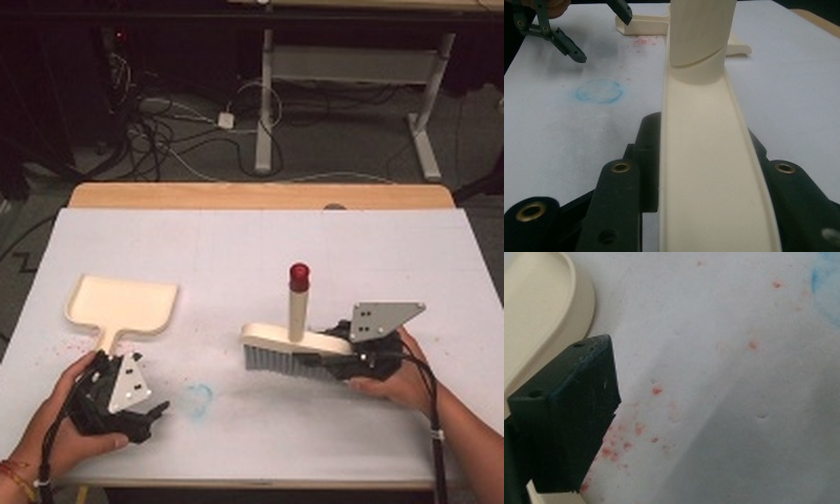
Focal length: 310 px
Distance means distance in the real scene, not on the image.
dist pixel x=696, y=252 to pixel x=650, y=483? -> About 0.109 m, straight-line.
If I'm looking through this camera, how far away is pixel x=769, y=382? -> Depth: 0.116 m.
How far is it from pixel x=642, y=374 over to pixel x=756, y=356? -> I get 0.053 m.
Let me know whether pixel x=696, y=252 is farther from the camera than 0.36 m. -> no
